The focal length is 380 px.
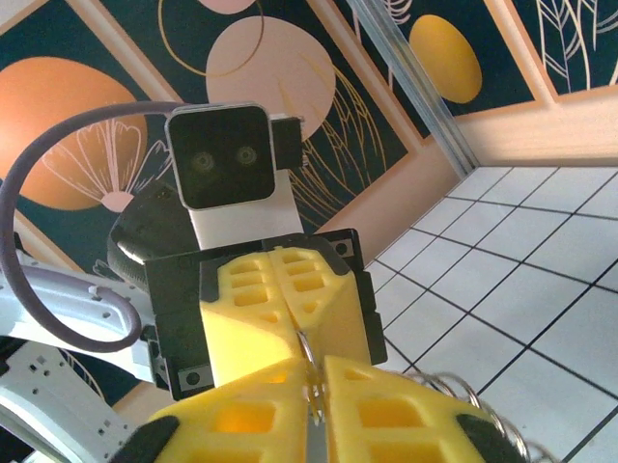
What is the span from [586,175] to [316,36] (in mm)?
531

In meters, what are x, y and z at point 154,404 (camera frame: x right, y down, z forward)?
(-0.323, 0.353, 0.790)

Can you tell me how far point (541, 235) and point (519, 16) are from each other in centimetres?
30.4

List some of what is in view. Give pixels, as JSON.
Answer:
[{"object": "keyring", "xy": [307, 353]}]

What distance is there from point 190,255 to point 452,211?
657 millimetres

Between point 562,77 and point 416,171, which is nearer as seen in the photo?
point 562,77

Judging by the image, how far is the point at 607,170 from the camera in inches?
21.16

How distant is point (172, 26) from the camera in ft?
2.230

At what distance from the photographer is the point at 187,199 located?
0.163 meters

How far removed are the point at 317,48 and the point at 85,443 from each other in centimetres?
73.0

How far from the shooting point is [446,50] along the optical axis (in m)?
0.683

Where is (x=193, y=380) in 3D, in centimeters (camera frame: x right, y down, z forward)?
(-5.2, 6.5, 17.0)

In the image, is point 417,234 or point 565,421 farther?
point 417,234

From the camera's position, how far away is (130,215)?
22.7 cm

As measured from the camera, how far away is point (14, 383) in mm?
360

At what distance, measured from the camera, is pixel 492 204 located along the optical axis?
2.165ft

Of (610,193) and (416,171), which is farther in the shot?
(416,171)

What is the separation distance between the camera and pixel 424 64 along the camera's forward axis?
760 millimetres
